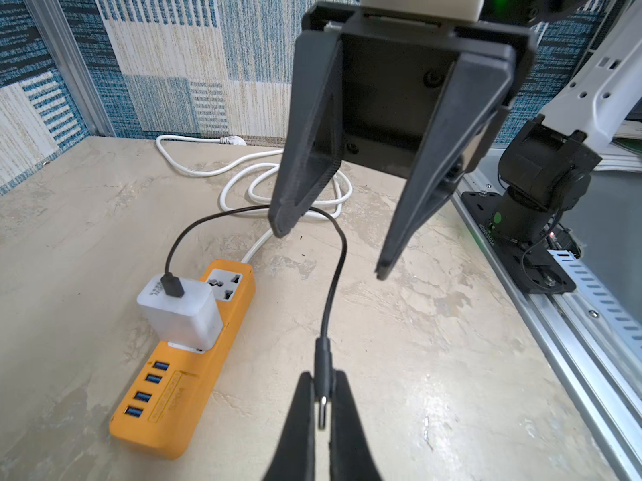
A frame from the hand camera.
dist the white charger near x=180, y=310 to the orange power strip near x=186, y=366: 5.1 cm
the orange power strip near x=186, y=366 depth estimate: 22.0 cm
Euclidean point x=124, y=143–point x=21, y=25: 21.2 cm
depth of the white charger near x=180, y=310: 20.1 cm
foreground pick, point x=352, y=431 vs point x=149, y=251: Point x=352, y=431
